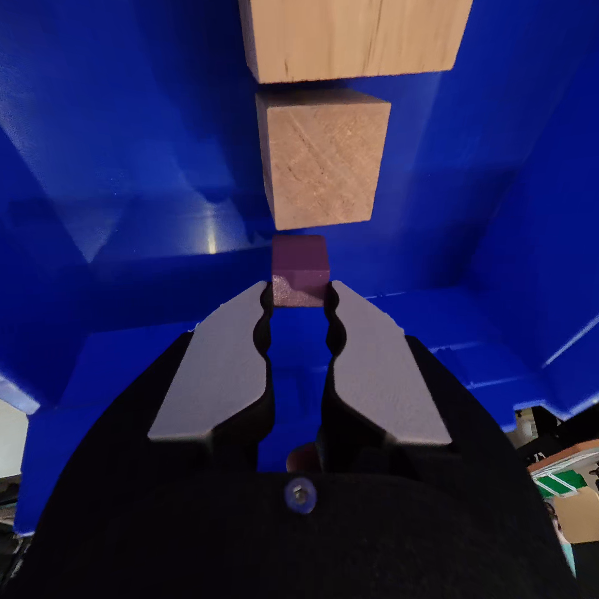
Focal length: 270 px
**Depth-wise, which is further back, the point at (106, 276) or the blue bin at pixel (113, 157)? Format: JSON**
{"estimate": "point at (106, 276)"}

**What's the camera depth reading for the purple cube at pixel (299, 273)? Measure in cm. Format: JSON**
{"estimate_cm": 11.6}

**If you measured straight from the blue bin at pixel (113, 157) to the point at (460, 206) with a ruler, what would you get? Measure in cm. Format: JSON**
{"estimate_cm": 18.0}

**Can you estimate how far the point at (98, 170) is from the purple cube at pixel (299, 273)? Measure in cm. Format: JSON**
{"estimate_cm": 9.5}

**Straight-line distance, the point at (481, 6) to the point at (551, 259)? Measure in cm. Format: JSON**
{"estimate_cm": 11.7}

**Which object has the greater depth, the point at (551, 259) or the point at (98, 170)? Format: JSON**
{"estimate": "point at (551, 259)"}

